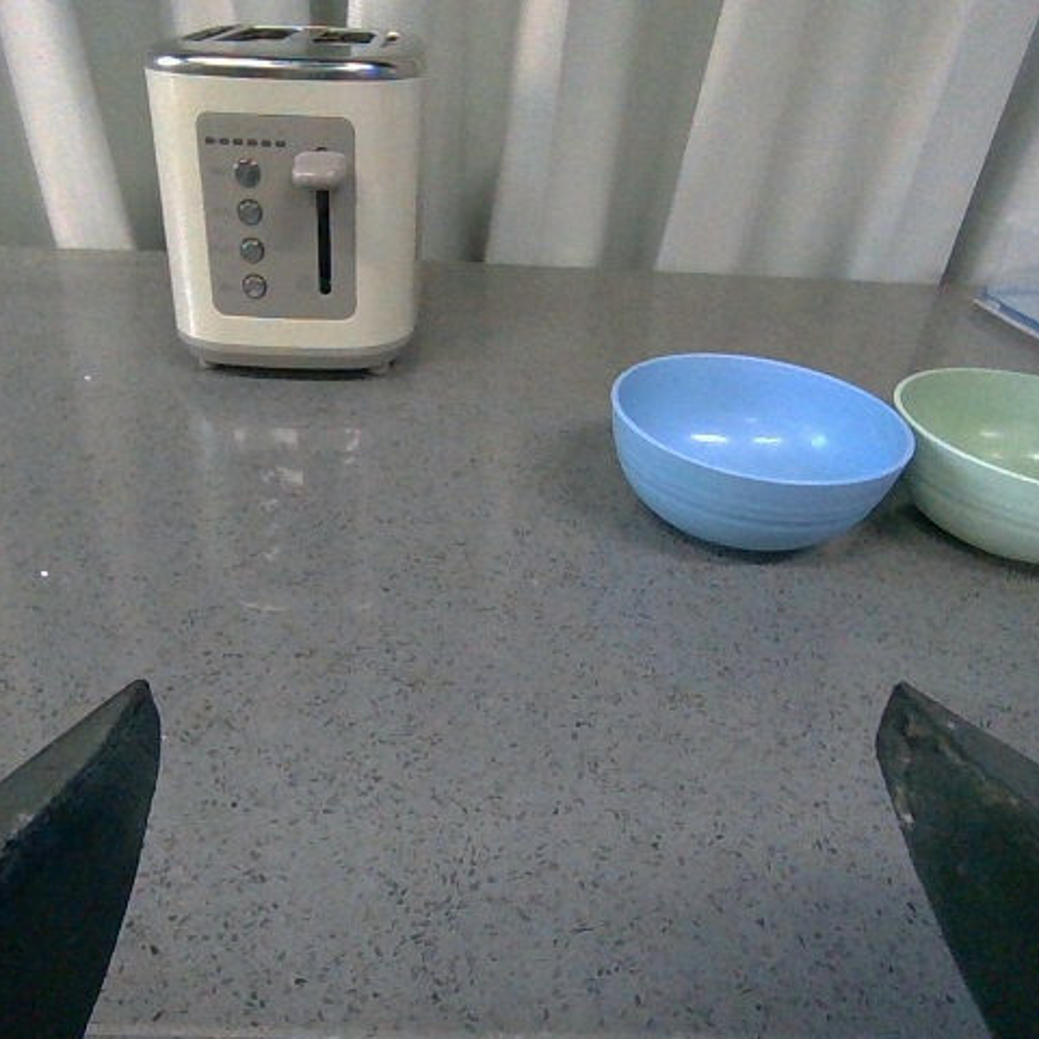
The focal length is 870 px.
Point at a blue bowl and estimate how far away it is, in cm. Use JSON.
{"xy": [756, 453], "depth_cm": 44.6}
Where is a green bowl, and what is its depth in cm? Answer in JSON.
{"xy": [981, 481], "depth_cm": 36.5}
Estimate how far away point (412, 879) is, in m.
0.25
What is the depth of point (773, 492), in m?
0.34
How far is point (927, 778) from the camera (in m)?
0.09
